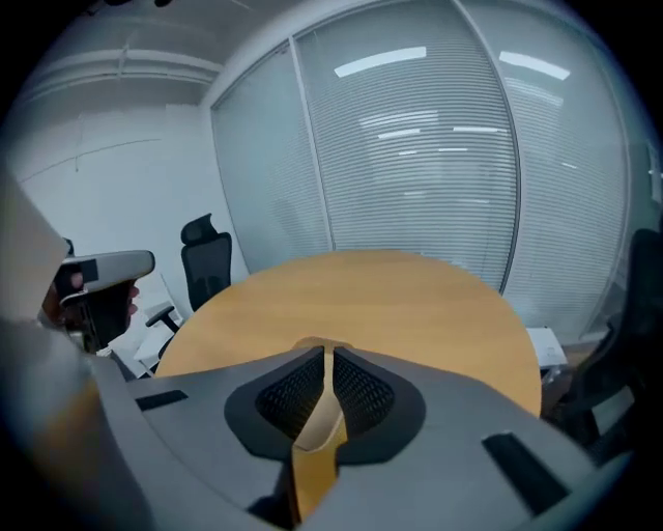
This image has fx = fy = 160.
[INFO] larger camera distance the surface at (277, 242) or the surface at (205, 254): the surface at (277, 242)
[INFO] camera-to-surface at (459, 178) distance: 52.3 centimetres
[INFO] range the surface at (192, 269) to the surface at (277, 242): 64.6 centimetres
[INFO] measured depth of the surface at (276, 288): 49.5 centimetres
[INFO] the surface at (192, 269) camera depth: 85.6 centimetres
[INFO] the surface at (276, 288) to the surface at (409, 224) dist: 68.1 centimetres
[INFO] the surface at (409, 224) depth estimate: 72.1 centimetres
